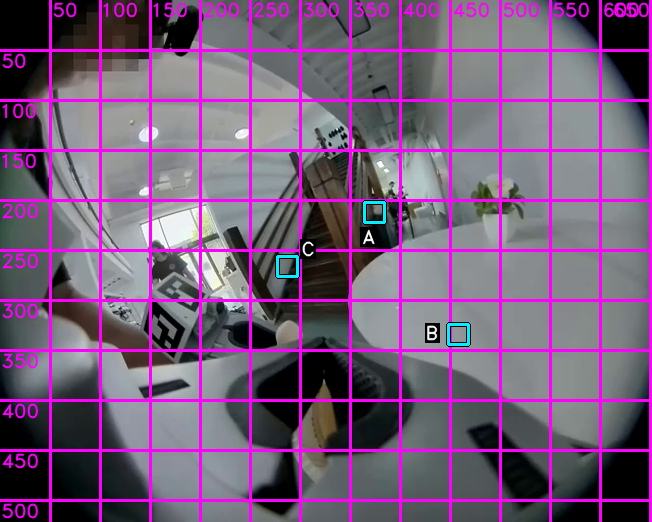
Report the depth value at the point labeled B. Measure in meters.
0.14 metres
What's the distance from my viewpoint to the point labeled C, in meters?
2.30 metres
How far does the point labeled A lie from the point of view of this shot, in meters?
2.20 metres
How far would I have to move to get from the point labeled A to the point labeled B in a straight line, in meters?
2.28 metres
